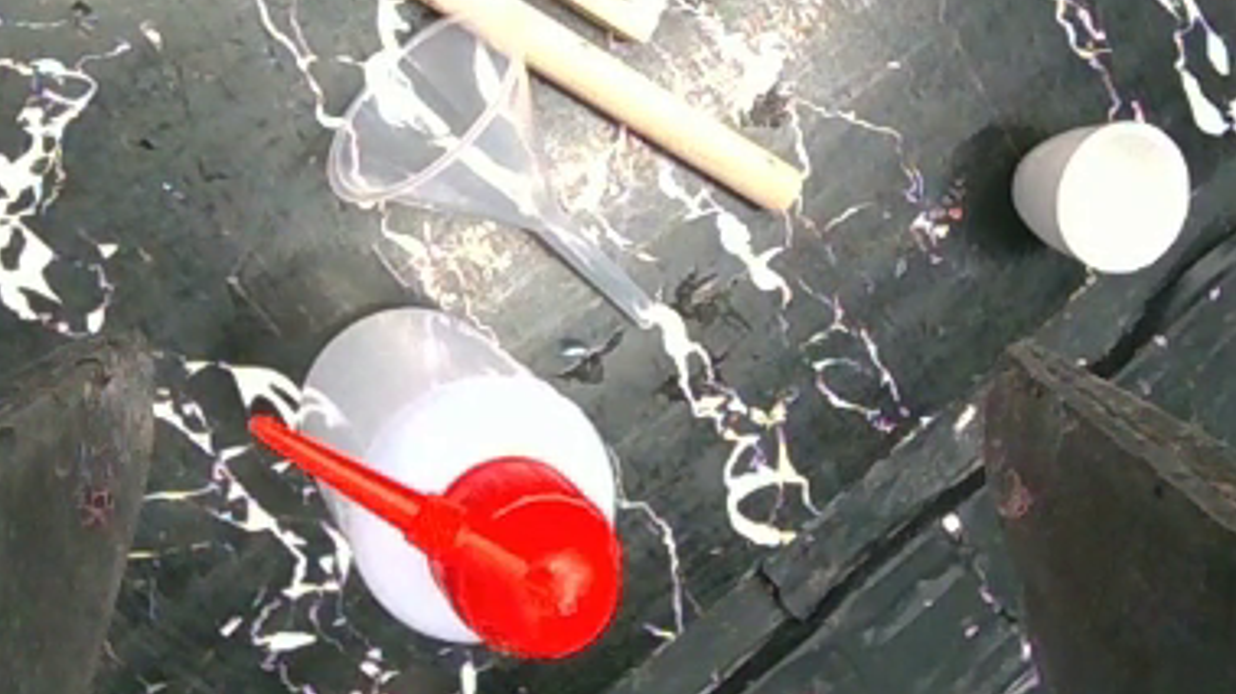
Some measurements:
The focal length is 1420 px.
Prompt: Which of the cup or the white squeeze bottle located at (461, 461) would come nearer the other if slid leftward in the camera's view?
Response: The cup.

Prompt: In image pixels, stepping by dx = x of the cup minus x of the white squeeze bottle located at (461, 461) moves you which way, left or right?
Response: Right.

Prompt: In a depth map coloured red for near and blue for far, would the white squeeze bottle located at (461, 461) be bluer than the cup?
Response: No.

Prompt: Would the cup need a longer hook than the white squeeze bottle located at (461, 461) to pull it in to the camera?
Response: Yes.

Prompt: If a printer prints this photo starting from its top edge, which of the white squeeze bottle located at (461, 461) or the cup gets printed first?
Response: The cup.

